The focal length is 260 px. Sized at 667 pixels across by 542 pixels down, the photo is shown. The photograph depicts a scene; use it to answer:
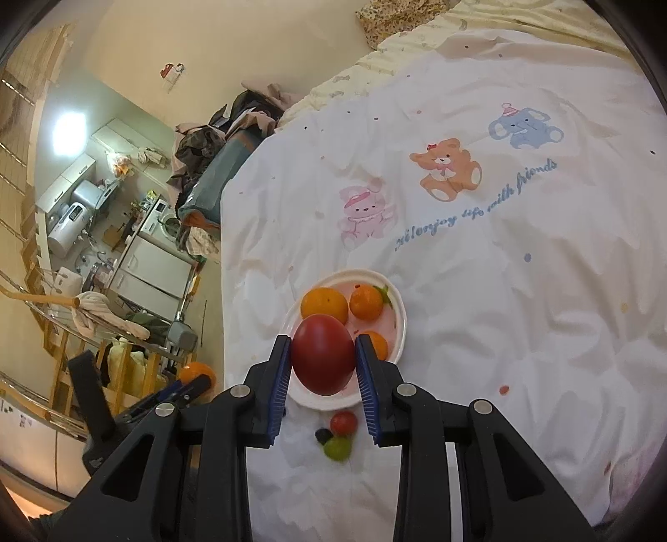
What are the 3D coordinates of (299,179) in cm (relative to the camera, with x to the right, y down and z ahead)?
(-5.9, -24.3, 60.2)

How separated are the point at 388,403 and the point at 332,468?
0.251m

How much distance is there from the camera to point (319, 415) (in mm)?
298

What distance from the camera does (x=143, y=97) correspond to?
1.122 m

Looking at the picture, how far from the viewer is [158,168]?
8.301ft

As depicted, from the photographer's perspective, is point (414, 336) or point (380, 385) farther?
point (414, 336)

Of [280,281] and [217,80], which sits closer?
[280,281]

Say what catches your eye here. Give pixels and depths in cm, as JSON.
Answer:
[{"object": "small red fruit", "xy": [343, 422], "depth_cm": 25.5}, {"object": "sheet", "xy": [500, 312], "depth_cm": 21.4}]

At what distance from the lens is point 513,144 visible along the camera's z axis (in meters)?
0.258

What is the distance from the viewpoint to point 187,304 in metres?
2.363

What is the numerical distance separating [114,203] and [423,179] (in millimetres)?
3627

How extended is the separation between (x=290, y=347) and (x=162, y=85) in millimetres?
1960

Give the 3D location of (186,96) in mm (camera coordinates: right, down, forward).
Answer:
(-906, -1203, 1208)

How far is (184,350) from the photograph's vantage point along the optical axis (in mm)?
1760

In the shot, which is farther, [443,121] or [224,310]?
[224,310]

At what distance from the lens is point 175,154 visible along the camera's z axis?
0.795 meters

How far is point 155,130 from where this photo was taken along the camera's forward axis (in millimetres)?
2501

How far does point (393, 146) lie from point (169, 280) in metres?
2.650
